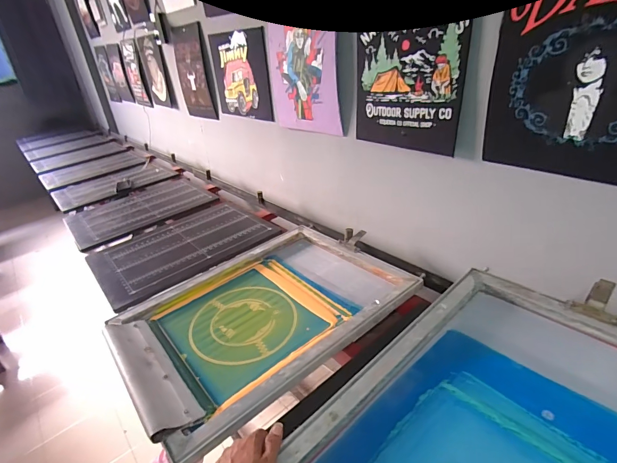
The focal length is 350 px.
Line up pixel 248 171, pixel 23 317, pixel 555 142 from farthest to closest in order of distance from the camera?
pixel 23 317
pixel 248 171
pixel 555 142

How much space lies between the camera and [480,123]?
78.5 centimetres

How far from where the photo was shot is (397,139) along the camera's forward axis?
928mm

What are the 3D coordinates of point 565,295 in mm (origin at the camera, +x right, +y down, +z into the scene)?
(558, 140, 823)

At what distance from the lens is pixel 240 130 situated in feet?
5.047

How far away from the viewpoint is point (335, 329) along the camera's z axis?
78.2 cm

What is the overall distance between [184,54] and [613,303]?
65.58 inches

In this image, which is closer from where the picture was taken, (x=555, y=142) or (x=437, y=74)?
(x=555, y=142)

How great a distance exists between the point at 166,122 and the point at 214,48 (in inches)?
30.57

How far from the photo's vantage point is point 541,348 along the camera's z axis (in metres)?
0.675

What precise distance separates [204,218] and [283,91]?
1.845 feet

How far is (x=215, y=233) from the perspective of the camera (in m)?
1.249

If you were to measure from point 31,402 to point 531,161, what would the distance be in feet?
7.237

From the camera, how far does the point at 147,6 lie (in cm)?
156.1

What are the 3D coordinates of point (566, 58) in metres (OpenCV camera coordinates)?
(0.432, -0.293, 0.635)

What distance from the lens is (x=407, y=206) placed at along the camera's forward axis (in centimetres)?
106.5

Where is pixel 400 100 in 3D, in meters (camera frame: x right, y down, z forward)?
(0.221, -0.322, 0.889)

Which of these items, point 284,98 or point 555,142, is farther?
point 284,98

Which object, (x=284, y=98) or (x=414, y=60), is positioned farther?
(x=284, y=98)

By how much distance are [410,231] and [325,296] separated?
344 millimetres

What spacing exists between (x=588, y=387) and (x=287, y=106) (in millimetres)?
1021

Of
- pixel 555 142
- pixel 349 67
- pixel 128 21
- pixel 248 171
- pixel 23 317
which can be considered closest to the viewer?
pixel 555 142

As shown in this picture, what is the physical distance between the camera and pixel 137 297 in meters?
0.952
